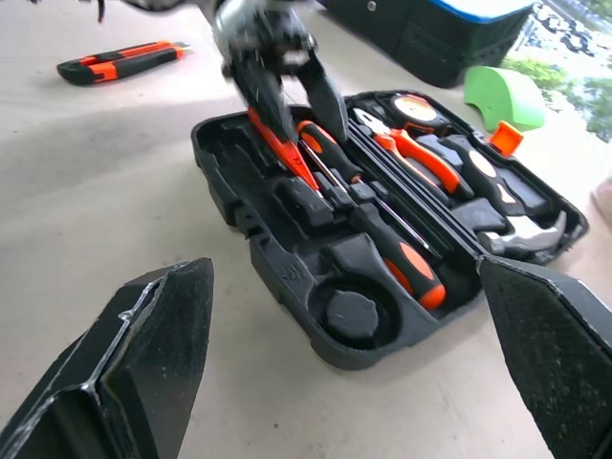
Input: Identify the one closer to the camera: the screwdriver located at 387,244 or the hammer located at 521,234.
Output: screwdriver
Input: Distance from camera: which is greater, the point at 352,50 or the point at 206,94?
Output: point at 352,50
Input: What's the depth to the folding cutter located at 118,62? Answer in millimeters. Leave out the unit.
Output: 381
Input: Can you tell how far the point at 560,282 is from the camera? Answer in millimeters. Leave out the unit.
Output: 73
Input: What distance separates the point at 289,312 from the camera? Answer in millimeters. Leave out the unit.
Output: 241
